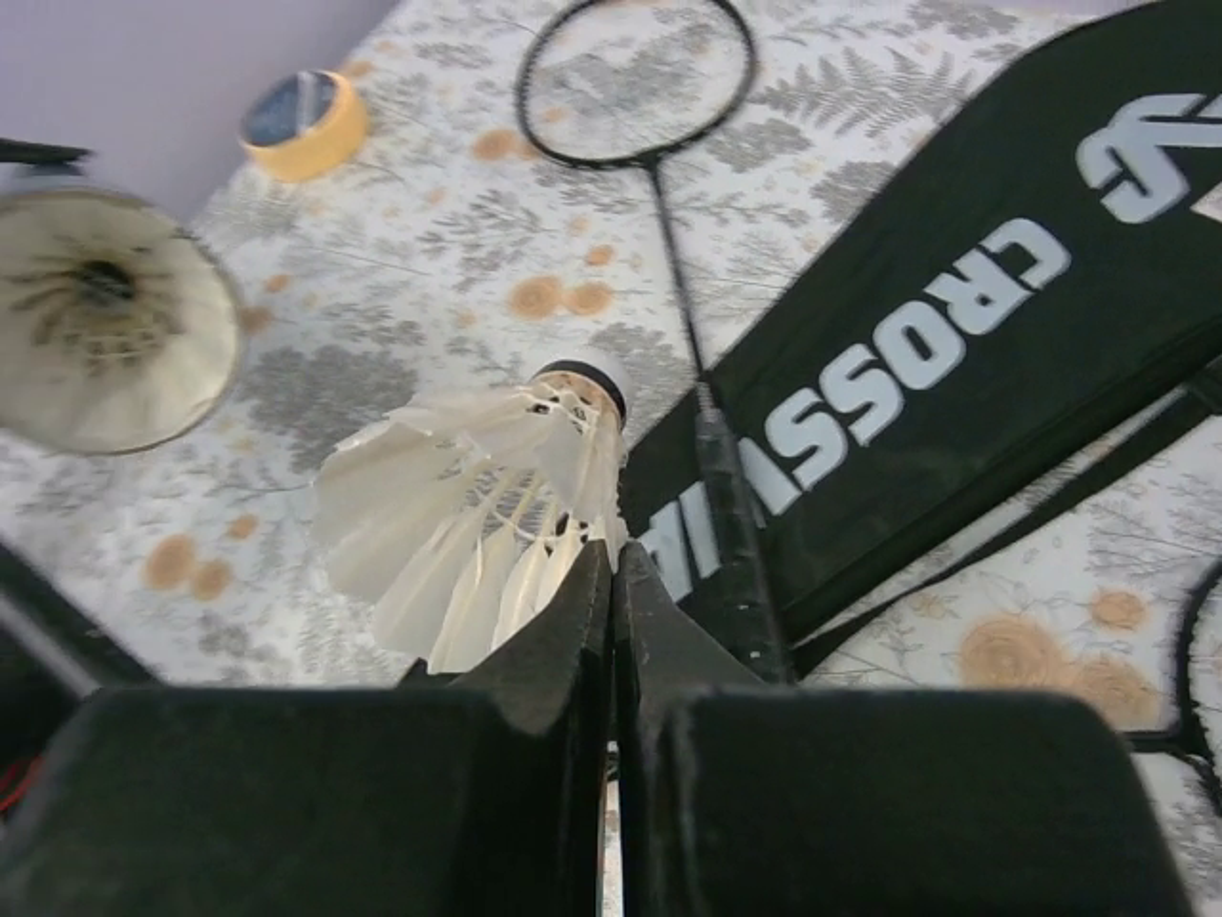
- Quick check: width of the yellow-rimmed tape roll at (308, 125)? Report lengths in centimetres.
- 10.7 centimetres.
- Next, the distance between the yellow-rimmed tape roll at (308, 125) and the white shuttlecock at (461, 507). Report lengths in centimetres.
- 60.7 centimetres.
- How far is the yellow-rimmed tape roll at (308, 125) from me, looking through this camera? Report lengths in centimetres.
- 63.5 centimetres.
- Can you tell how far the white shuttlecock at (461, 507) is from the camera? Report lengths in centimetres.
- 16.1 centimetres.
